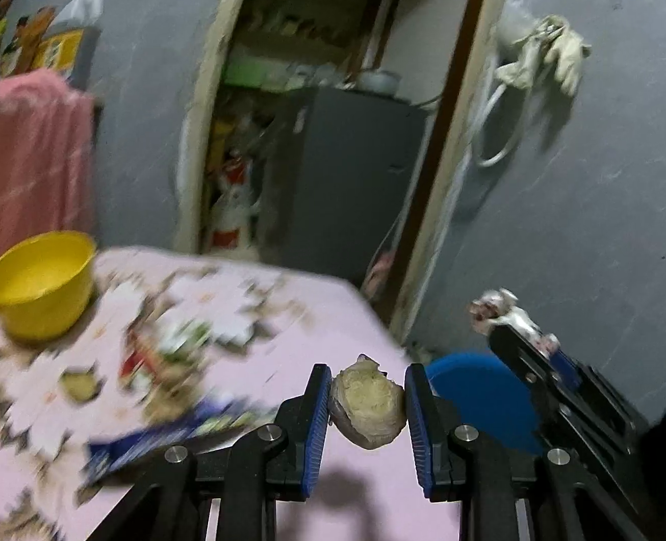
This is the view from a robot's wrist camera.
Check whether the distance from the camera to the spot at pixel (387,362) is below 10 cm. no
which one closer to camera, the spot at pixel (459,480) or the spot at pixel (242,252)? the spot at pixel (459,480)
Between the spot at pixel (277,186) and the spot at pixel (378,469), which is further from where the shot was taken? the spot at pixel (277,186)
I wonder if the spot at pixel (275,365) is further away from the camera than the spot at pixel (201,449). yes
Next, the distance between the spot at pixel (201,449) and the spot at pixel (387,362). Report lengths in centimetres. 18.6 cm
